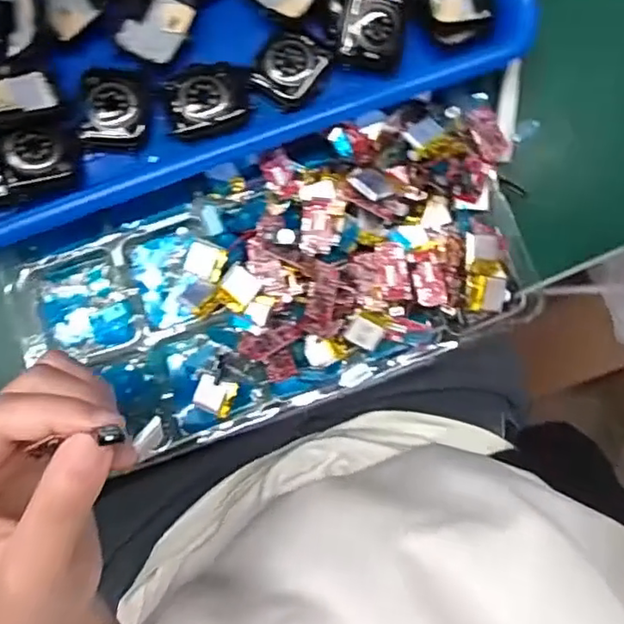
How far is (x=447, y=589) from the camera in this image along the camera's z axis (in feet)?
0.809

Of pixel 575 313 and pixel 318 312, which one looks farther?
pixel 575 313

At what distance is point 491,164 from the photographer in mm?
319

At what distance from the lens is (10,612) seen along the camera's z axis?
207 millimetres

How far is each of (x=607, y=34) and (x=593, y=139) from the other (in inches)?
3.21

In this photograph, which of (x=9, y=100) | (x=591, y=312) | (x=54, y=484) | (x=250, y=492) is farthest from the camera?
(x=591, y=312)

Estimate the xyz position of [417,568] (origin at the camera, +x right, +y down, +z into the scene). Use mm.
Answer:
(43, 105, 261)

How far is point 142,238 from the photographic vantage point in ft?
1.057

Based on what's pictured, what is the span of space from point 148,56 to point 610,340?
2.271 ft

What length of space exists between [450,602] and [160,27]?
0.302 meters

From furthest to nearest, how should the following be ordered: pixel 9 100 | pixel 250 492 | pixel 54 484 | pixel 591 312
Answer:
pixel 591 312, pixel 250 492, pixel 9 100, pixel 54 484

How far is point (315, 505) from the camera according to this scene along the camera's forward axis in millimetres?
341

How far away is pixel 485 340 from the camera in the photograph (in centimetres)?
53.7

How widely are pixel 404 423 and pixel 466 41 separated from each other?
11.42 inches

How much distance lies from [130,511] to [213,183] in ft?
0.974

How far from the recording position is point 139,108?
0.998 feet

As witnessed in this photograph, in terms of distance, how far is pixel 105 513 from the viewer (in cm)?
49.4

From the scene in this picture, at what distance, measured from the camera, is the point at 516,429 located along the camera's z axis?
20.99 inches

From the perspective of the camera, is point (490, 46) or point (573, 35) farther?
point (573, 35)

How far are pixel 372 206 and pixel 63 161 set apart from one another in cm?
15.7

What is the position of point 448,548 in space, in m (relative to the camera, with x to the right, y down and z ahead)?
(0.058, 0.100, 0.268)

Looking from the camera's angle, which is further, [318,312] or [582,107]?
[582,107]

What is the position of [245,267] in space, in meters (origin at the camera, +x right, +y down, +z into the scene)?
(-0.034, -0.023, 0.310)
